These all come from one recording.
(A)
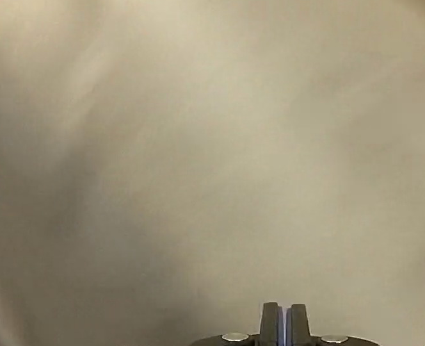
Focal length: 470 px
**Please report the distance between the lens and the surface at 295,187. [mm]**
approx. 310 millimeters

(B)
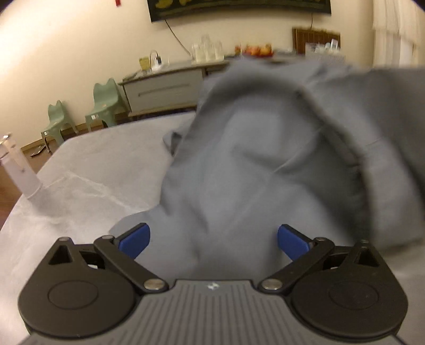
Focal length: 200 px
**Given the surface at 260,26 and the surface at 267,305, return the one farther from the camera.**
the surface at 260,26

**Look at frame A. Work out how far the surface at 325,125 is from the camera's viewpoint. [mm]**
approx. 338 millimeters

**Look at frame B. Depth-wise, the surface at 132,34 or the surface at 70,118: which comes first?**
the surface at 132,34

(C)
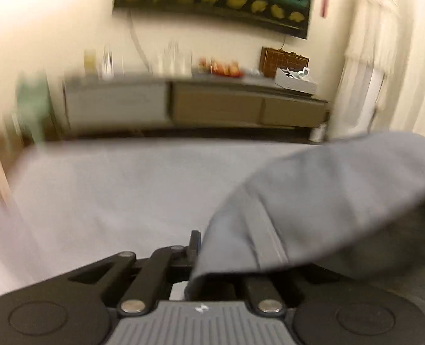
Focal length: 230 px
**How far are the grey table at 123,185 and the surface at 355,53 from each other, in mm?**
approx. 1992 millimeters

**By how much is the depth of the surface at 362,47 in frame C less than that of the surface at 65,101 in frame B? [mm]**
231 millimeters

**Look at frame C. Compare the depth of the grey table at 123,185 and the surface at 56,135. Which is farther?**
the surface at 56,135

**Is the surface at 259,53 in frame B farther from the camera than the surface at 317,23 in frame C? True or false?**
false

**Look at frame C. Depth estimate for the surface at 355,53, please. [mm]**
approx. 1435 millimeters

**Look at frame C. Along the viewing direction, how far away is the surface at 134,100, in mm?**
approx. 1194 millimeters

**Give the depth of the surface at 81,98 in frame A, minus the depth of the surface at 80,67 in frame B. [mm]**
-992 millimeters

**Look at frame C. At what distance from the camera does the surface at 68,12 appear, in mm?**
approx. 1014 millimeters

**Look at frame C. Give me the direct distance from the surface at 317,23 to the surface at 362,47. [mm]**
approx. 420 millimeters

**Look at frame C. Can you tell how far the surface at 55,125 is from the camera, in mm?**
approx. 1374 millimeters

